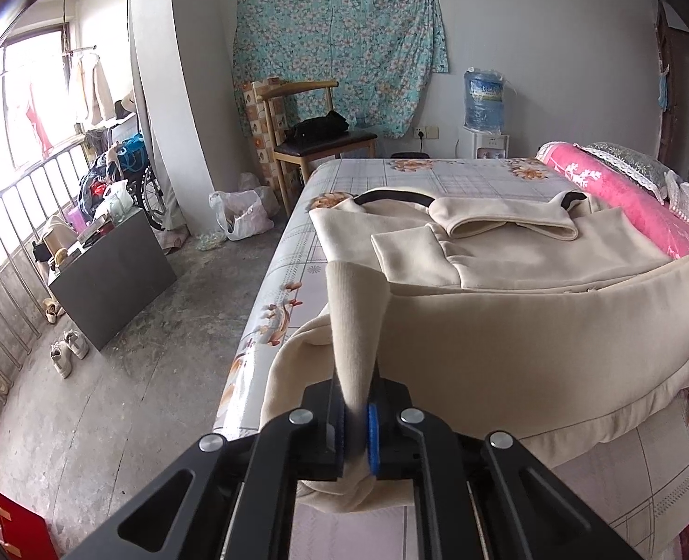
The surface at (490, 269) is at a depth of 24.6 centimeters.
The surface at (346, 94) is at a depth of 151.4 centimeters.
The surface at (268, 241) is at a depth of 135.3 centimeters.
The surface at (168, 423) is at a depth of 65.5 centimeters.
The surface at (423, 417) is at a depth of 7.7 centimeters.
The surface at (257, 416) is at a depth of 18.3 centimeters.
